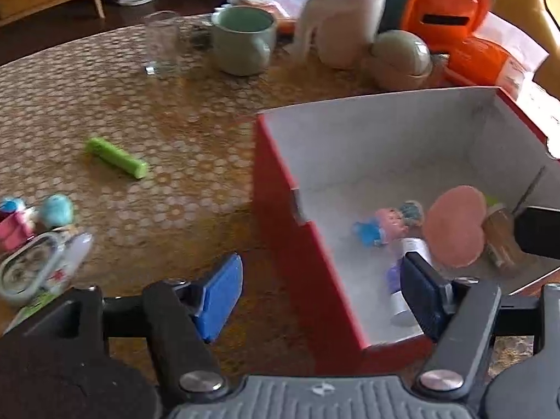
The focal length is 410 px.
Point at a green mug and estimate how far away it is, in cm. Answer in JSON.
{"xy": [242, 38], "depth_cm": 49.0}
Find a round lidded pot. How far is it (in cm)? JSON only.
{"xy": [400, 58], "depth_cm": 52.5}
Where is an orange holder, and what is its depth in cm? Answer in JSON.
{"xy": [443, 15], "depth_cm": 60.3}
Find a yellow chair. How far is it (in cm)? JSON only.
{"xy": [538, 3], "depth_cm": 94.1}
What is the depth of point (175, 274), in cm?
32.6
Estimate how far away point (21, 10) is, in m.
1.24
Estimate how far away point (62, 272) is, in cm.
28.6
